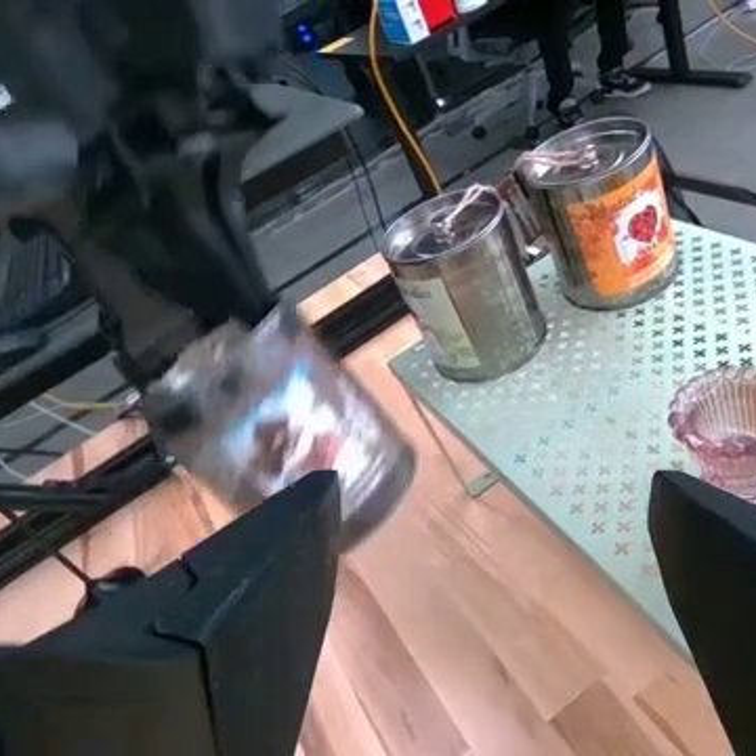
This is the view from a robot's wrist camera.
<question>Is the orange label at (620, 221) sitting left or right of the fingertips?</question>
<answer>Right</answer>
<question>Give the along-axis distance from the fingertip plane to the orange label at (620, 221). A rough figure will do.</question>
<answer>29cm</answer>
